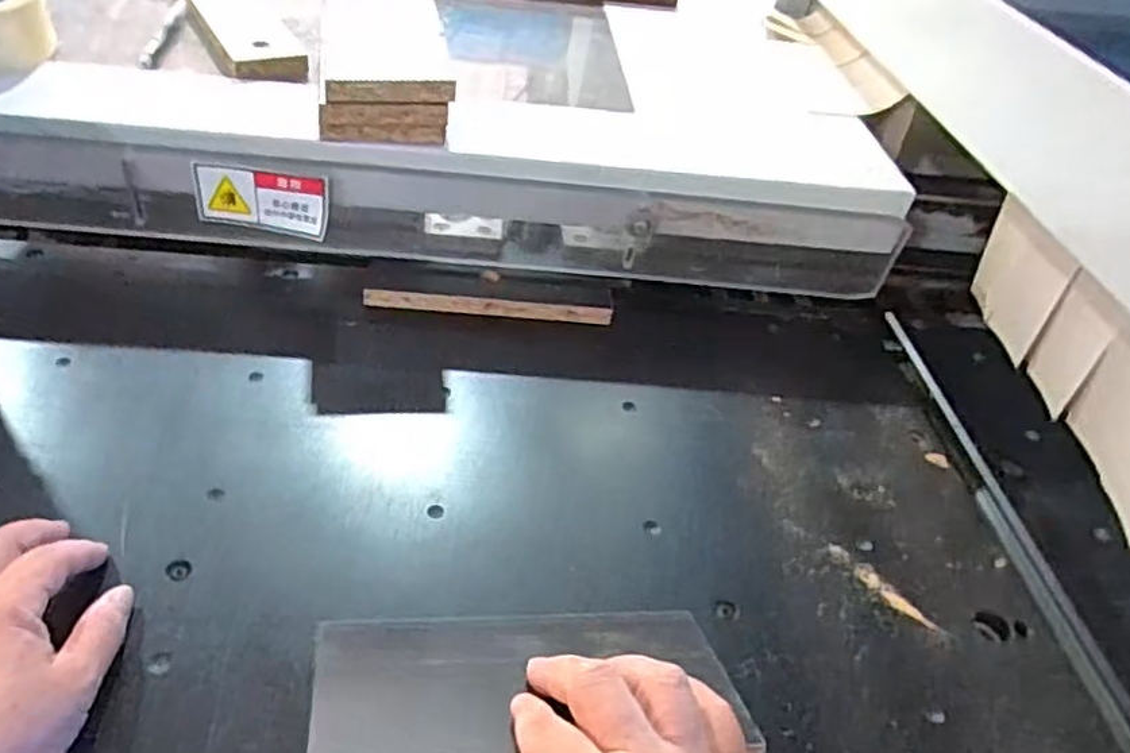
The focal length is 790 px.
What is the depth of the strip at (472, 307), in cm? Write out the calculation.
Edge pixels: (362, 296), (613, 317)
Physical span ≈ 19.3 cm
Apparent span = √((613 − 362)² + (317 − 296)²) = 252 px
Distance = focal length × physical span ÷ apparent span = 790 × 19.3 ÷ 252 = 60.5 cm
